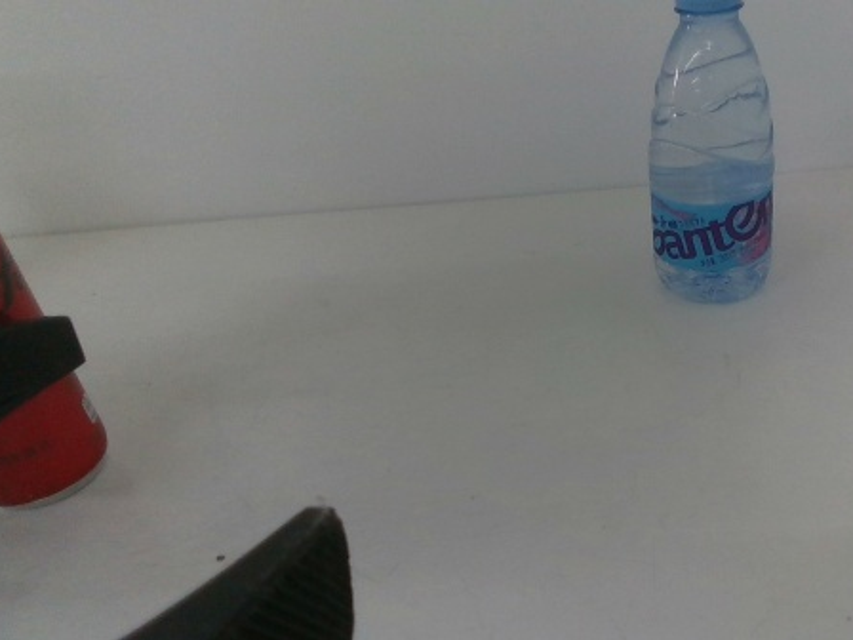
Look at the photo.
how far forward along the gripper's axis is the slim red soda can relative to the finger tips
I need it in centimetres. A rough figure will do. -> 22
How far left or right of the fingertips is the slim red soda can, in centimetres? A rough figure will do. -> left 23
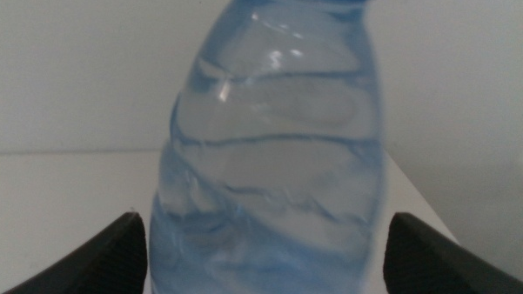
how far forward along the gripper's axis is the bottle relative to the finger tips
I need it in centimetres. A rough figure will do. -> 11
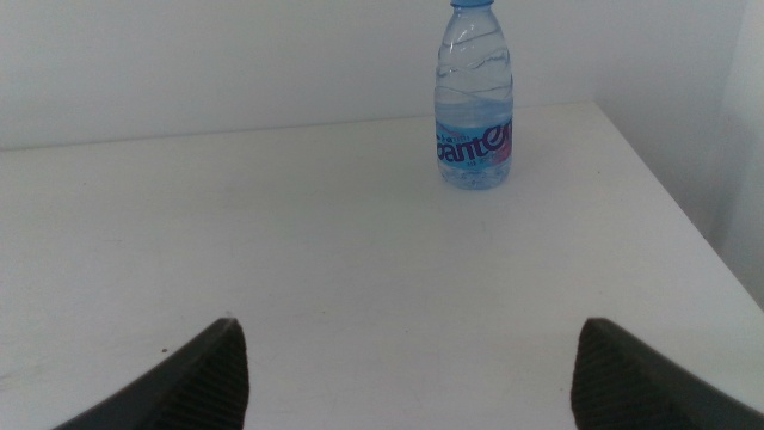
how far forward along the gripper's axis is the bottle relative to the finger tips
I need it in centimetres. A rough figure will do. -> 33
